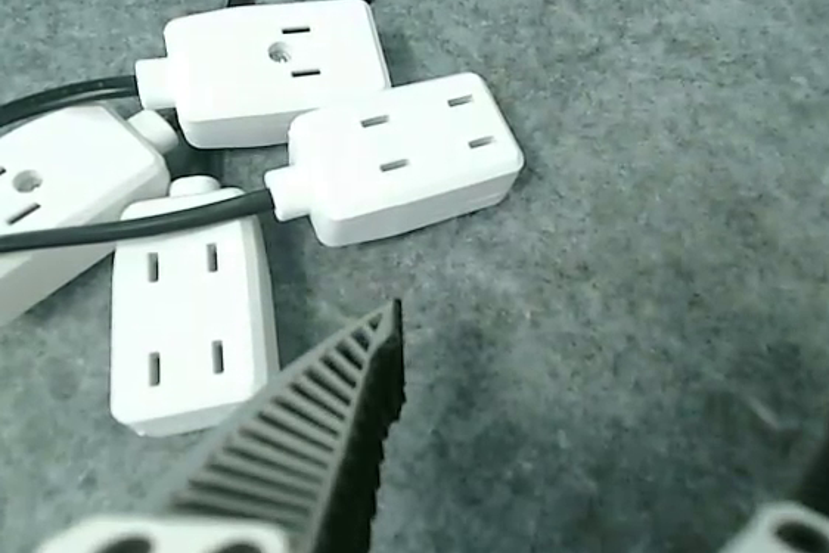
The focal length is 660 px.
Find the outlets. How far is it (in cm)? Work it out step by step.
Location: (399, 154)
Endpoints: (272, 196), (509, 129)
Apparent span = √((509 − 272)² + (196 − 129)²) = 246 px
Physical span ≈ 5.7 cm
Distance = focal length × physical span ÷ apparent span = 660 × 5.7 ÷ 246 = 15.3 cm
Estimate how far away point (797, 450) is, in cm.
15.5
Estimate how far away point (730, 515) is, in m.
0.15
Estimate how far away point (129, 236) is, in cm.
14.2
